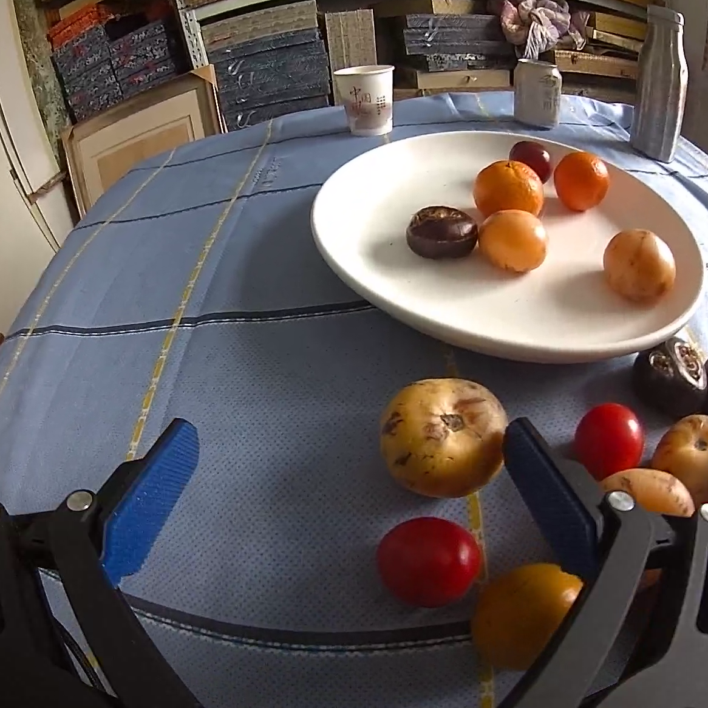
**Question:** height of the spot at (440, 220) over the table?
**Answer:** 3 centimeters

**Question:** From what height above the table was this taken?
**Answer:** 14 centimeters

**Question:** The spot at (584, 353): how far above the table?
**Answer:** 4 centimeters

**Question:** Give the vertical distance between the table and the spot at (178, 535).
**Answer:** 0 centimeters

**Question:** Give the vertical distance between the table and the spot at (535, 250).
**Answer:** 3 centimeters

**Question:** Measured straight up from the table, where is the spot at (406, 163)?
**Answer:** 2 centimeters

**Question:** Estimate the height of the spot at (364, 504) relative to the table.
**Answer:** 0 centimeters

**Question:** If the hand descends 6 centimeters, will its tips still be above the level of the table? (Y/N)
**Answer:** N

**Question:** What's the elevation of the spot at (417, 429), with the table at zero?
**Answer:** 4 centimeters

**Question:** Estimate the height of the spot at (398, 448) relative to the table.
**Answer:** 3 centimeters

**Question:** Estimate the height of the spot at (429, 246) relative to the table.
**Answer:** 2 centimeters

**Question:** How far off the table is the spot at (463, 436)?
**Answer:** 3 centimeters

